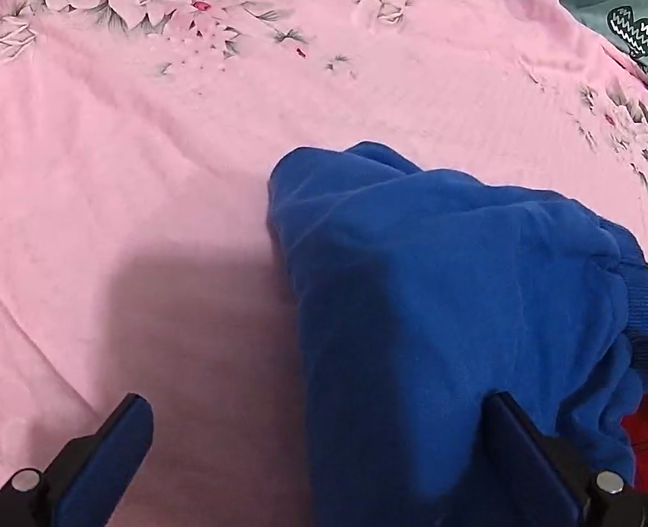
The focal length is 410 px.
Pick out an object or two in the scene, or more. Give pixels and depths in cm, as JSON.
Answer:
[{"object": "pink sheet", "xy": [117, 206], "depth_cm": 16.9}]

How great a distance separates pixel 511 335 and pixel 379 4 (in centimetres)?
30.7

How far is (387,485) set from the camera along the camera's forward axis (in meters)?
0.09

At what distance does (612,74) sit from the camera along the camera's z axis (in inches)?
16.23

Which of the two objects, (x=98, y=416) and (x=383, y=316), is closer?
(x=383, y=316)

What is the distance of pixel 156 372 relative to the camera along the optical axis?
14.1 cm

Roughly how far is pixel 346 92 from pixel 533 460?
0.23 meters

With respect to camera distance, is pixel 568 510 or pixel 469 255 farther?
pixel 469 255

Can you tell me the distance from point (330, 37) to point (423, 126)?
0.338 ft

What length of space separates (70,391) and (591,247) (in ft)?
0.67

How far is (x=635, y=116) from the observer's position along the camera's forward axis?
42.1cm

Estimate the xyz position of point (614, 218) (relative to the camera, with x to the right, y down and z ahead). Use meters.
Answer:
(0.253, -0.043, 0.285)

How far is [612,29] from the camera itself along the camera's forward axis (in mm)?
524

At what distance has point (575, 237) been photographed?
125mm

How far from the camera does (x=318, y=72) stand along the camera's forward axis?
9.84 inches

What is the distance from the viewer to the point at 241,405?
5.69 inches

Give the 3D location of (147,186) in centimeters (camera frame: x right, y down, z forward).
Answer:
(-8.3, -3.7, 17.8)

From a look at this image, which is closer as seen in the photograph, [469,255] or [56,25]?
[469,255]
